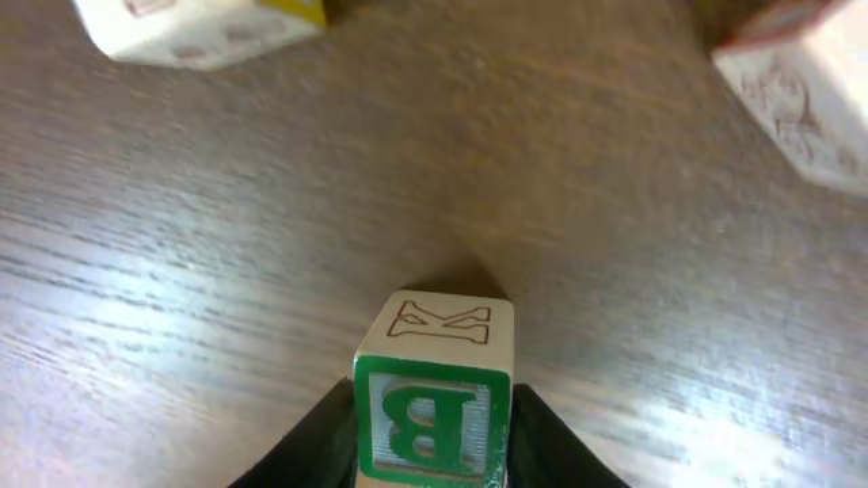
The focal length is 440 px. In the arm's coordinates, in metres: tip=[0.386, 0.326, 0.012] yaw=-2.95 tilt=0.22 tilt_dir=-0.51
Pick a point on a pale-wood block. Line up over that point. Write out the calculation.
Pale-wood block: pixel (434, 405)
Spot straight below the gripper: (429, 404)
Gap right in the picture: about 0.004 m
Gap up in the picture: about 0.009 m
Picture right, in the arm's axes = (cos(yaw), sin(yaw)) = (cos(-2.95), sin(-2.95)) = (-0.982, -0.190)
Picture up, in the arm's axes = (-sin(yaw), cos(yaw)) = (0.190, -0.982)
Move = gap right * picture right + gap up * picture up = 0.004 * (-0.982, -0.190) + 0.009 * (0.190, -0.982) = (-0.002, -0.010) m
Target = tip + move = (0.386, 0.326) + (-0.002, -0.010) = (0.384, 0.316) m
Distance to move = sqrt((-0.002)^2 + (-0.010)^2) = 0.010 m
Already lined up (within 0.02 m)? 0.010 < 0.02, so yes
